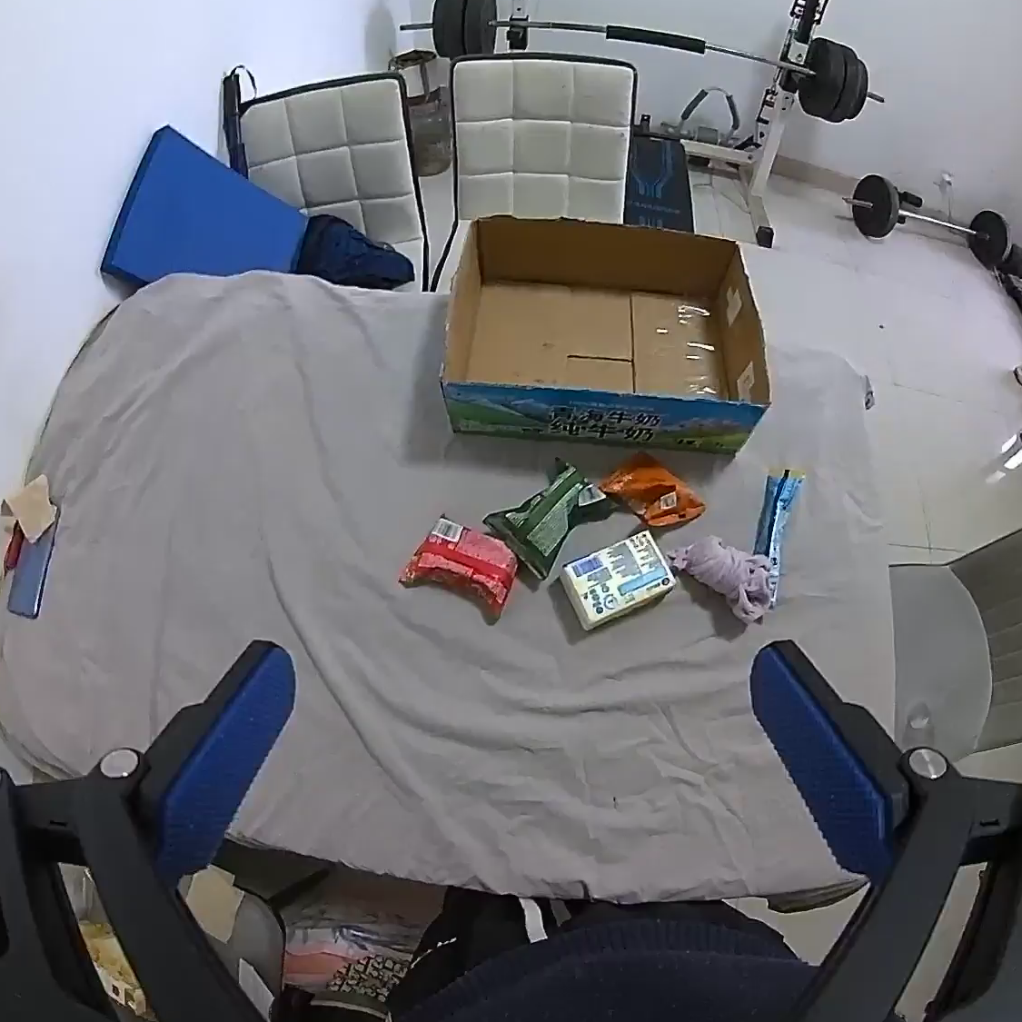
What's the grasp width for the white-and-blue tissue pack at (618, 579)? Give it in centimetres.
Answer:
5.7 centimetres
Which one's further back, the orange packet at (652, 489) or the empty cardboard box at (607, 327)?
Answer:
the empty cardboard box
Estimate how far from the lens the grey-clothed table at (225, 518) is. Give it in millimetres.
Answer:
470 millimetres
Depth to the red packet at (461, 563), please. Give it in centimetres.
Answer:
44.9 centimetres
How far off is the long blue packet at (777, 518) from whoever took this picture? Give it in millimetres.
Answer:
470 millimetres
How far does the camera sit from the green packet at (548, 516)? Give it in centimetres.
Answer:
46.6 centimetres
